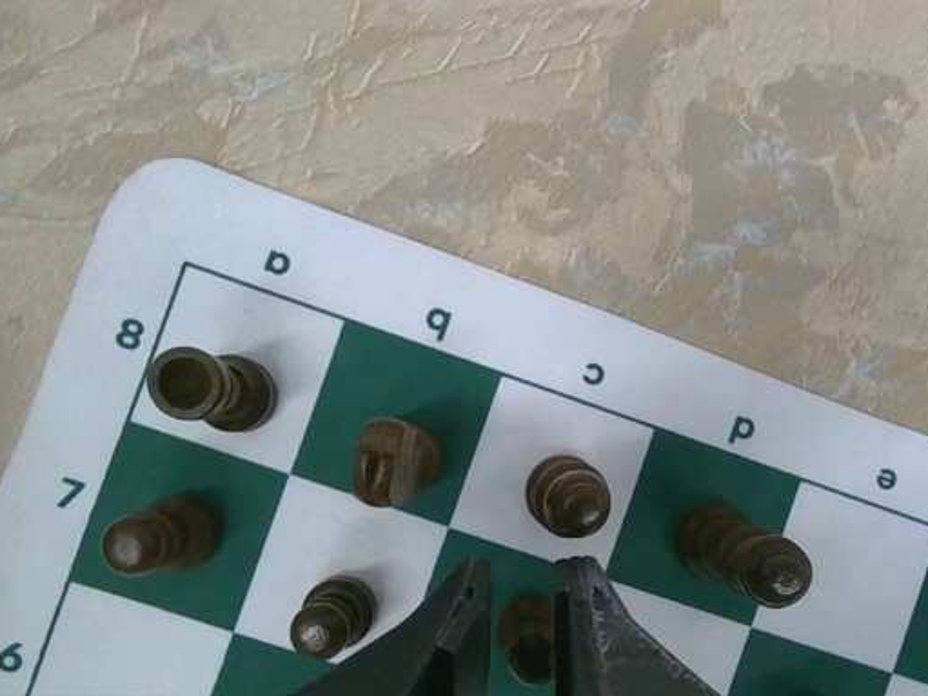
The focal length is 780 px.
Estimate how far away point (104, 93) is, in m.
0.171
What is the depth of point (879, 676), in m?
0.186
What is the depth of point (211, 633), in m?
0.171
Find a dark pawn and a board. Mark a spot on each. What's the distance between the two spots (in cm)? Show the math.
Dark pawn: pixel (164, 536), depth ≈ 14.9 cm
Board: pixel (389, 331), depth ≈ 17.5 cm
Offset in the image plane ≈ 5.7 cm
Depth offset = 17.5 − 14.9 = 2.6 cm
Distance = √(offset in the image plane² + depth offset²) = √(5.7² + 2.6²) = 6.3 cm
